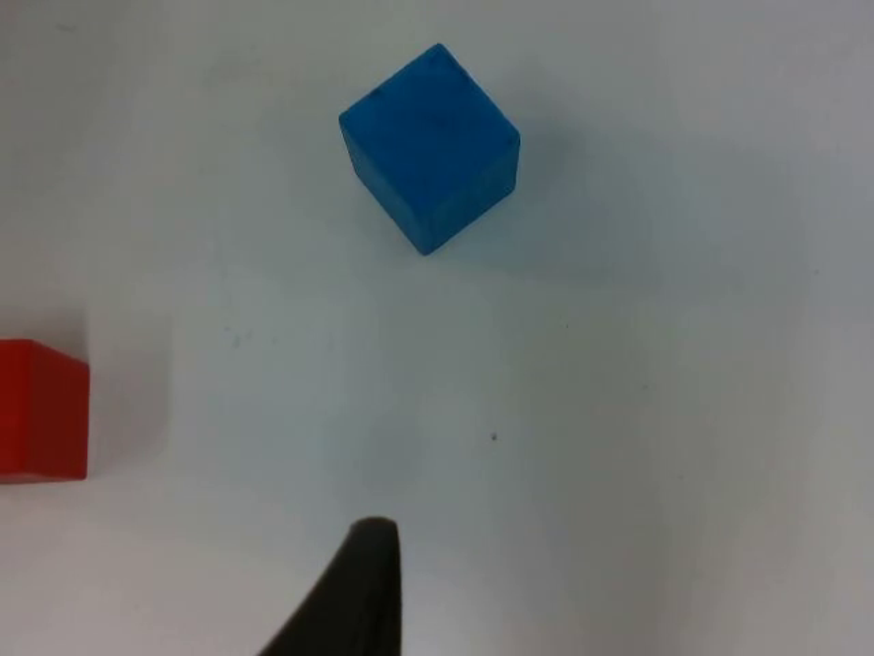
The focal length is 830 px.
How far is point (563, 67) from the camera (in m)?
0.370
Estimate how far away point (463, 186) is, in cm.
30.6
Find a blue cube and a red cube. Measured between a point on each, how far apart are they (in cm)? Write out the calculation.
Blue cube: at (430, 149), depth ~ 30.6 cm
Red cube: at (40, 410), depth ~ 30.0 cm
Offset across the image ~ 16.9 cm
Depth offset = 30.6 - 30.0 = 0.6 cm
Straight-line distance = sqrt(offset across the image**2 + depth offset**2) = sqrt(16.9**2 + 0.6**2) = 16.9 cm
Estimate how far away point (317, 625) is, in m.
0.085
